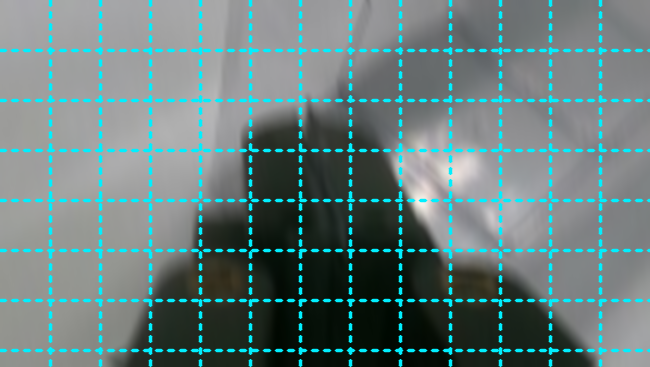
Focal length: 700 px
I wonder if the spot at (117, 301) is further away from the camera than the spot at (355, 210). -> Yes
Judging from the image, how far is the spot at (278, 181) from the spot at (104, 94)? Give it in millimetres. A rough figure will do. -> 74 millimeters
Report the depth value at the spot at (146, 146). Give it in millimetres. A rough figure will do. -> 151 millimeters
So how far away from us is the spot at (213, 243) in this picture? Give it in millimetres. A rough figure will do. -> 94 millimeters
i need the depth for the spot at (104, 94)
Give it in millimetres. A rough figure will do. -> 156 millimeters
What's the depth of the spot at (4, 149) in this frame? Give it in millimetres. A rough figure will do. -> 143 millimeters
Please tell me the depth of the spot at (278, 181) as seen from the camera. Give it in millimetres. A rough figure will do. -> 99 millimeters
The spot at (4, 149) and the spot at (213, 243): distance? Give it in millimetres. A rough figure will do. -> 73 millimeters
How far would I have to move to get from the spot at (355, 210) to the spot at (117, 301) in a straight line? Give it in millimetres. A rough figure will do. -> 62 millimeters
